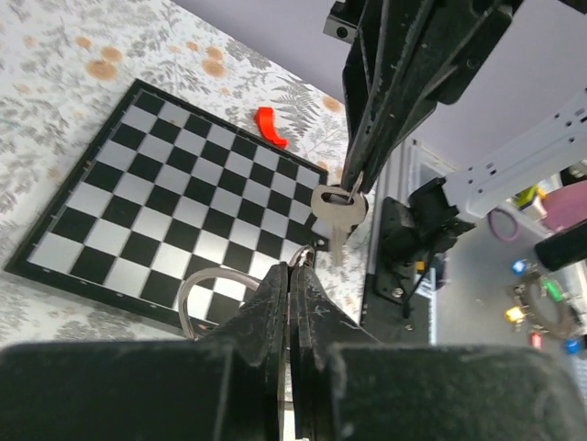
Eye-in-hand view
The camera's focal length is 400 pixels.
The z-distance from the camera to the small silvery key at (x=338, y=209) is 17 cm.
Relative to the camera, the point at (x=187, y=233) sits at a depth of 47 cm.
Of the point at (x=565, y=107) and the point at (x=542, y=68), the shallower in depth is the point at (x=565, y=107).
